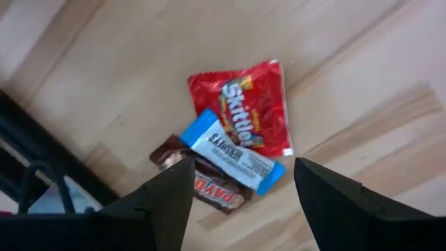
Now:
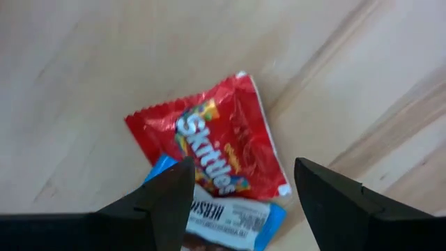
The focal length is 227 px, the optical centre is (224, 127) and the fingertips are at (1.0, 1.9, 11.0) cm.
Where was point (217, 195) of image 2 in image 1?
[239, 145]
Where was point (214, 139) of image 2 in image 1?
[246, 103]
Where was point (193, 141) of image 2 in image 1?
[231, 102]
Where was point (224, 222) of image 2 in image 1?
[241, 163]
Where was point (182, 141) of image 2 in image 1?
[223, 101]
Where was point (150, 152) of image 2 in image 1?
[198, 105]
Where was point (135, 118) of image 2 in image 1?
[194, 79]
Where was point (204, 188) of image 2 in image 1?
[231, 139]
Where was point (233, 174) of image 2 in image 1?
[253, 132]
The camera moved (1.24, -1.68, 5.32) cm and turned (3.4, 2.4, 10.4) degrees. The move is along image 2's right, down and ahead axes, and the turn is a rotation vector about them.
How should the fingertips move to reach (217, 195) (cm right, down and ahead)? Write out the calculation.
Match in image 1: (239, 145)
Lens distortion: small
With the camera's turn undone = (239, 145) rotated by (-3.4, -2.4, -10.4) degrees = (234, 156)
Disparity in y = 156 - 195 = -39 px
Pixels from centre = 156 - 127 = 29 px
Depth = (focal length · move down - pixels from centre · move ahead) / disparity = (227 · (-1.68) - 29 · 5.32) / (-39) = (-381.36 - 154.28) / (-39) = -535.64 / (-39) = 13.7 cm
Right of the camera = (x - centre x) · depth / focal length = (217 - 224) · 13.7 / 227 = -0.4 cm
Down from the camera = (y - centre y) · depth / focal length = (195 - 127) · 13.7 / 227 = 4.1 cm
From the fingertips = (right, down, depth) - fingertips = (-0.4, 4.1, 13.7) - (1.0, 1.9, 11.0) = (-1.4, 2.2, 2.7) cm
Would closing now pinch that exact spot? no
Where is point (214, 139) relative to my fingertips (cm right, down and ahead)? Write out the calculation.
Match in image 1: (246, 103)
Lens distortion: small
With the camera's turn undone = (246, 103) rotated by (-3.4, -2.4, -10.4) degrees = (233, 114)
Disparity in y = 114 - 139 = -25 px
Pixels from centre = 114 - 127 = -13 px
Depth = (focal length · move down - pixels from centre · move ahead) / disparity = (227 · (-1.68) - (-13) · 5.32) / (-25) = (-381.36 - (-69.16)) / (-25) = -312.2 / (-25) = 12.5 cm
Right of the camera = (x - centre x) · depth / focal length = (214 - 224) · 12.5 / 227 = -0.6 cm
Down from the camera = (y - centre y) · depth / focal length = (139 - 127) · 12.5 / 227 = 0.7 cm
From the fingertips = (right, down, depth) - fingertips = (-0.6, 0.7, 12.5) - (1.0, 1.9, 11.0) = (-1.6, -1.2, 1.5) cm
Would closing now pinch that exact spot? no
